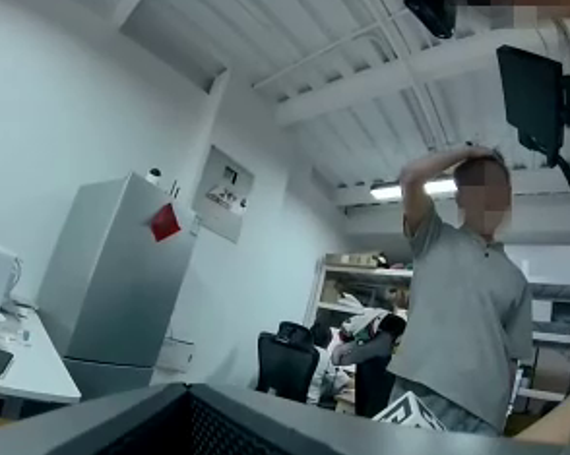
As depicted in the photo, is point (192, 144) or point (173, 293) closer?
point (173, 293)

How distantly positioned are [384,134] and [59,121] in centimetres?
279.1

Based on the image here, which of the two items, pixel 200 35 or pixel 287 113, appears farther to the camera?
pixel 287 113

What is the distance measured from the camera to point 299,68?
7.569 ft

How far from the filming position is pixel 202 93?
7.648ft

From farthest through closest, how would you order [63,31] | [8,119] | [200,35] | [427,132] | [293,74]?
[427,132], [293,74], [200,35], [63,31], [8,119]

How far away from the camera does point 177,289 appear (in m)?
1.409

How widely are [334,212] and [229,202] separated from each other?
7.094 feet

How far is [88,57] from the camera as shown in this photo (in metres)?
1.524

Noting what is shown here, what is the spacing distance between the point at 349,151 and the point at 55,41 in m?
2.922

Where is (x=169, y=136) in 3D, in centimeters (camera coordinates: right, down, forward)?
(-82.7, -70.4, 202.5)

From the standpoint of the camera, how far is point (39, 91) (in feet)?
4.142

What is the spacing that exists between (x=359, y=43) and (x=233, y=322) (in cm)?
225.9

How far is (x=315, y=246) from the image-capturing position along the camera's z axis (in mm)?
3606

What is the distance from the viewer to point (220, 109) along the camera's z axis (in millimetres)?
2198

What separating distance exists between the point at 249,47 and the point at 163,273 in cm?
187.8

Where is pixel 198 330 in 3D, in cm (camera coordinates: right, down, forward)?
(-57.4, 72.8, 191.1)

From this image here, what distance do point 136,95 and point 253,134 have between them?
101.9cm

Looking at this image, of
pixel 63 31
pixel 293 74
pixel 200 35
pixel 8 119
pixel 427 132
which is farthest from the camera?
pixel 427 132

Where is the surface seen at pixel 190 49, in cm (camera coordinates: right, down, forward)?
(-69.1, -151.7, 216.9)

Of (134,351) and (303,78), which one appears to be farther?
(303,78)

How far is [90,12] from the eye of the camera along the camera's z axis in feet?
5.026

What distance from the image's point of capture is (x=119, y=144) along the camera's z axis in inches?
66.46
